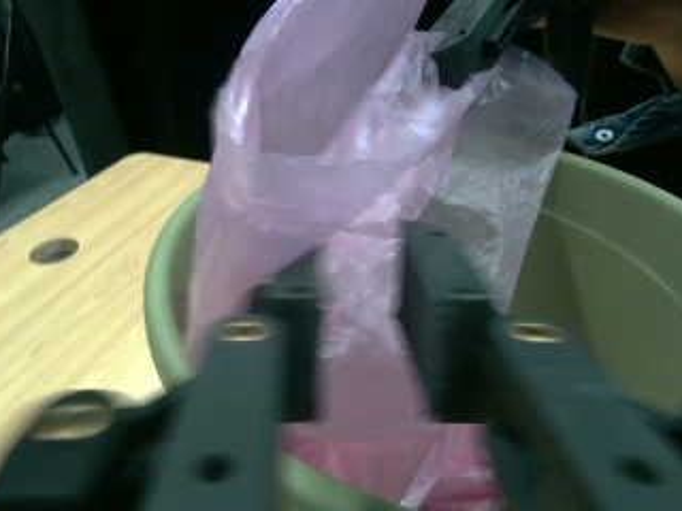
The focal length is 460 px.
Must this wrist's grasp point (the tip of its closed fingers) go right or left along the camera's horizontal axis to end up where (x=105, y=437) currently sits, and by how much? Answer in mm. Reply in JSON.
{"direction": "left", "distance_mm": 36}

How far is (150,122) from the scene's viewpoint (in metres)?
1.417

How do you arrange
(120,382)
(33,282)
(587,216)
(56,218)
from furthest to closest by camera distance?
(56,218)
(33,282)
(120,382)
(587,216)

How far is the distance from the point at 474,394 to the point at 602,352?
186 mm

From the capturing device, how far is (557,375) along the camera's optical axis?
2.44 inches

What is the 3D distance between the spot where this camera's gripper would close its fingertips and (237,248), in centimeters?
3.6

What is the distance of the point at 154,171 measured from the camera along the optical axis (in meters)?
0.648

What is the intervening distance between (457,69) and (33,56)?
2.179 meters

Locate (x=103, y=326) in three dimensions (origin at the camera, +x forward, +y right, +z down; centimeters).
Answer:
(39.8, -21.0, 6.3)

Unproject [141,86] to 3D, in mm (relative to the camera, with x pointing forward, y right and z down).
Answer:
(1350, -597, -508)

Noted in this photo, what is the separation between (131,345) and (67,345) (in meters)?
0.054

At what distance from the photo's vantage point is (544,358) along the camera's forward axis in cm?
6.5

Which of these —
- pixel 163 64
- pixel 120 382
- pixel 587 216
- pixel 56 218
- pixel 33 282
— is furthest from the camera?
pixel 163 64

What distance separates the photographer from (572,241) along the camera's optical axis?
23.8 centimetres

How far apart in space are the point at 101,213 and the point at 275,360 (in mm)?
566

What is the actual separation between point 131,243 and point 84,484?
0.496 metres

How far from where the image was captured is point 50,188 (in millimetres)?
1803

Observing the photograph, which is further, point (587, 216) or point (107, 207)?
point (107, 207)

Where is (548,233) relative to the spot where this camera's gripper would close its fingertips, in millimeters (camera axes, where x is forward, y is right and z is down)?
(133, 103, -18)

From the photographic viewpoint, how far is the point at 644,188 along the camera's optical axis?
0.207 meters

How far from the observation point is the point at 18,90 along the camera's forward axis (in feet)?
5.378

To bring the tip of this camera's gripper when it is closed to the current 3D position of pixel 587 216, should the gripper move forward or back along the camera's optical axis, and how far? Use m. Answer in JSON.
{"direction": "forward", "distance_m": 0.117}

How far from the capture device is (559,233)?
24.2cm

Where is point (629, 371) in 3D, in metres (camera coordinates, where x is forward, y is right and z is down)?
(0.215, 0.131, 0.053)

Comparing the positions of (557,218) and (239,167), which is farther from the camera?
(557,218)

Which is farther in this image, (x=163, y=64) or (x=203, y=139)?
(x=203, y=139)

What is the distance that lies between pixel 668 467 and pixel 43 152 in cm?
252.2
